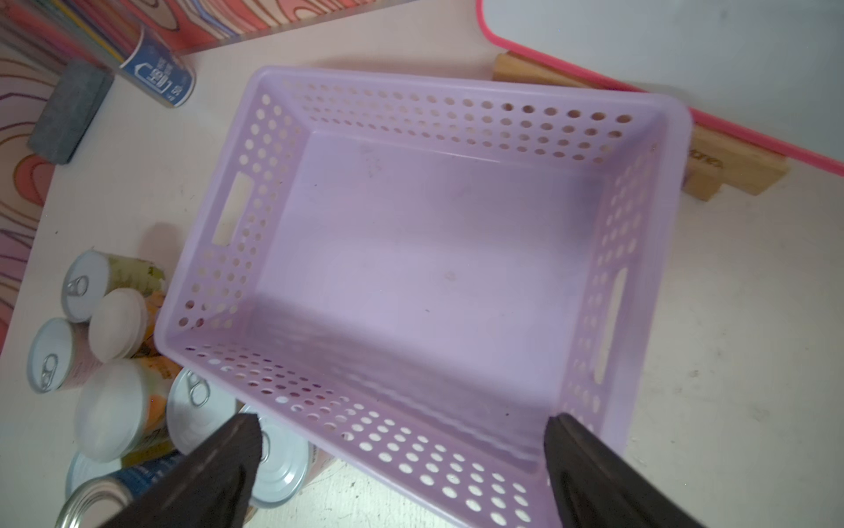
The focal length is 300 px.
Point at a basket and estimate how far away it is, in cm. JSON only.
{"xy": [414, 288], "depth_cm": 28.4}
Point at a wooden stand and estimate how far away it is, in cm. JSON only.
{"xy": [725, 160], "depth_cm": 18.5}
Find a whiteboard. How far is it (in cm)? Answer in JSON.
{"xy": [748, 59], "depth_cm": 16.8}
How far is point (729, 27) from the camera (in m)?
0.166
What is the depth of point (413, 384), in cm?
26.7
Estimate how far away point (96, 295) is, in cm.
31.9
